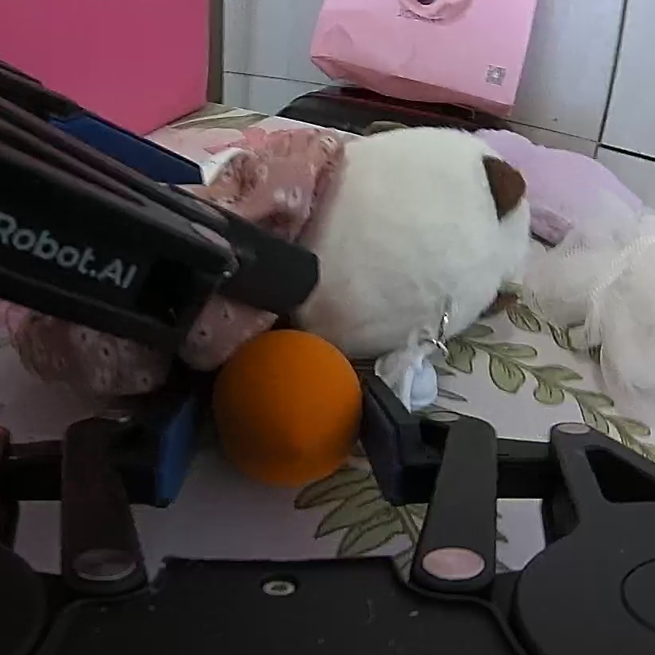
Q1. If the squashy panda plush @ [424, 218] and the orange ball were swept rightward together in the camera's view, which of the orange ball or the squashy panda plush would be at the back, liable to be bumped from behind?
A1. The orange ball.

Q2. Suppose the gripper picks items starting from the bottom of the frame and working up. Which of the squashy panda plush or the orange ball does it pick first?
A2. The orange ball.

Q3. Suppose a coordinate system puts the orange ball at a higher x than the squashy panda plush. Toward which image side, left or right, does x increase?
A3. Left.

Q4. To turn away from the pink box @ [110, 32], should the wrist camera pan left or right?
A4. Right.

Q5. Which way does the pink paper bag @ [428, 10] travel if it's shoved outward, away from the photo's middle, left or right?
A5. Right.

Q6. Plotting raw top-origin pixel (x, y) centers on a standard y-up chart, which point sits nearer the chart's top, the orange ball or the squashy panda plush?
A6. The orange ball.

